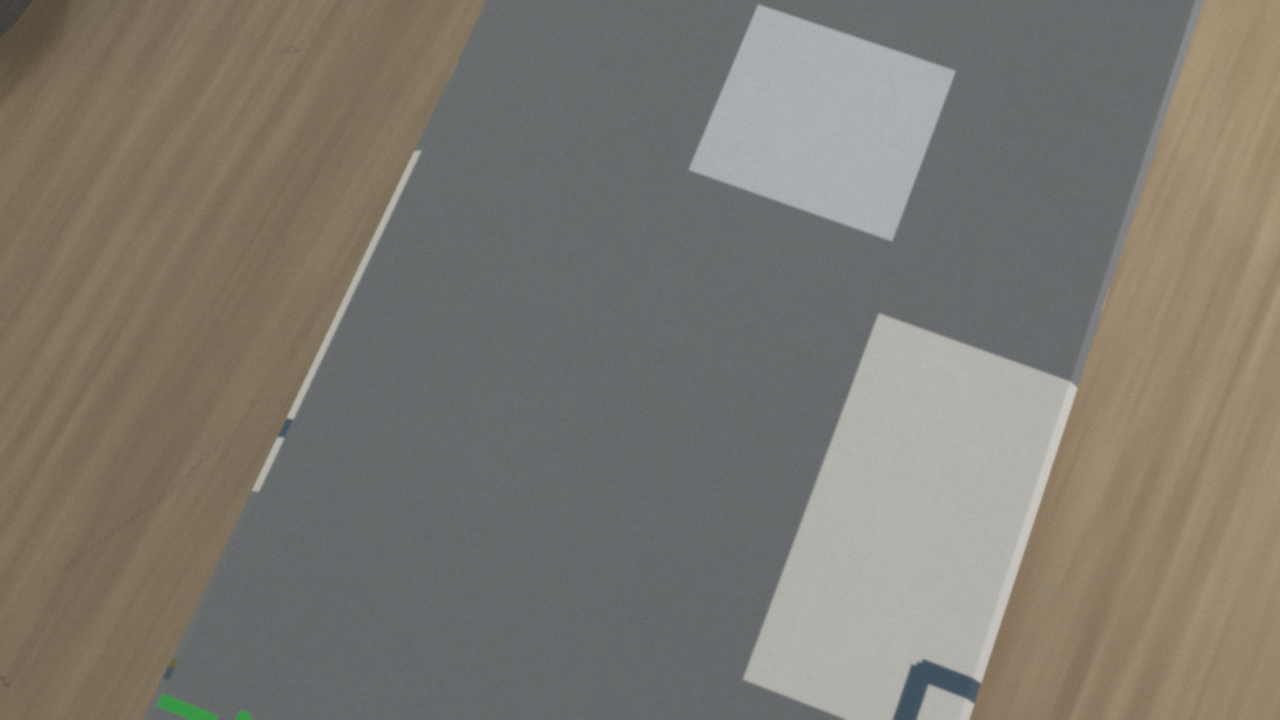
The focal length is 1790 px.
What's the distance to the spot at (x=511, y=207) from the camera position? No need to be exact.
Approximately 6 in.
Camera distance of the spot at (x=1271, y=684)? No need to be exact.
Approximately 14 in.
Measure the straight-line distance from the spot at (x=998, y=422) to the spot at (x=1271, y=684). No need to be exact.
Approximately 10 in.
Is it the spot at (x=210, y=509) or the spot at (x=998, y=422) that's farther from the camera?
The spot at (x=210, y=509).
